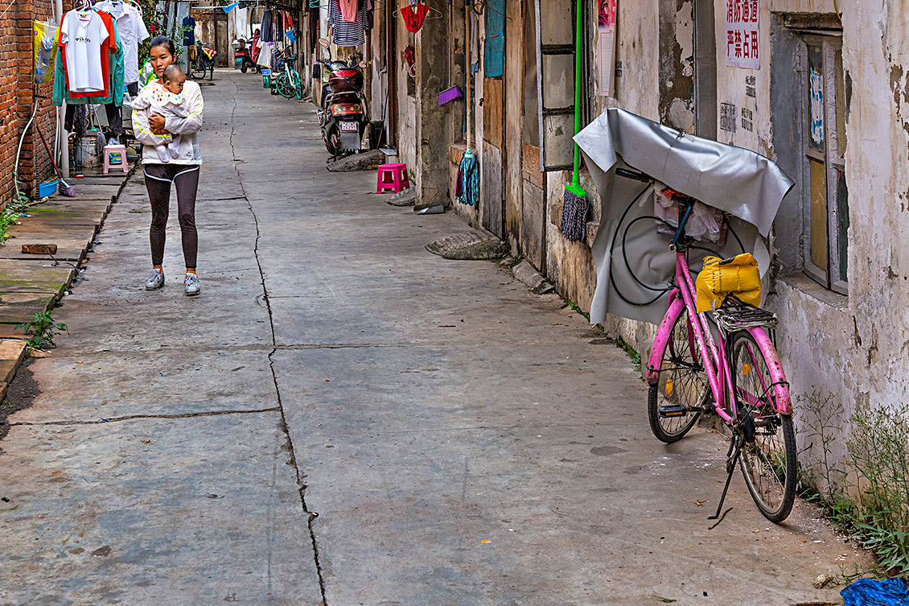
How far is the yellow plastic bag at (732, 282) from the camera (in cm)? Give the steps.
Endpoints: (695, 284), (760, 284)
Actual size ≈ 27.9 cm
Apparent size = 760 - 695 = 65 px
Focal length ≈ 1130 px
Depth = focal length * actual size / apparent size = 1130 * 27.9 / 65 = 485.0 cm
